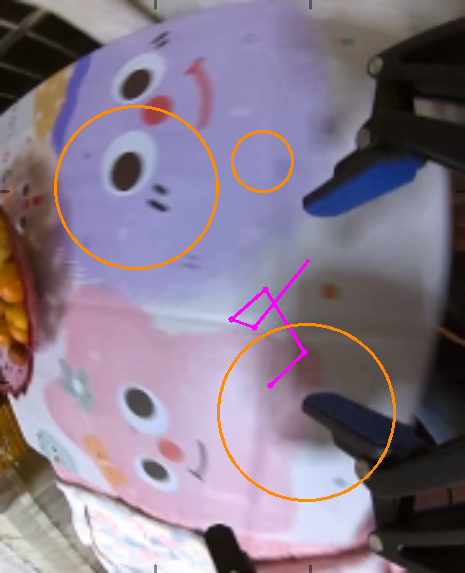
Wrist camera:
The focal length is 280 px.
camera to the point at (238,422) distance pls 24 cm
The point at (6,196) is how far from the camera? 29 cm
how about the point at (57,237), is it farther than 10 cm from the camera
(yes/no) yes
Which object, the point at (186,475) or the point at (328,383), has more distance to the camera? the point at (186,475)
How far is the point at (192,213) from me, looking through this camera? 22 cm
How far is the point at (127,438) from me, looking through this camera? 29 cm
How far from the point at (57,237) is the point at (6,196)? 16 cm
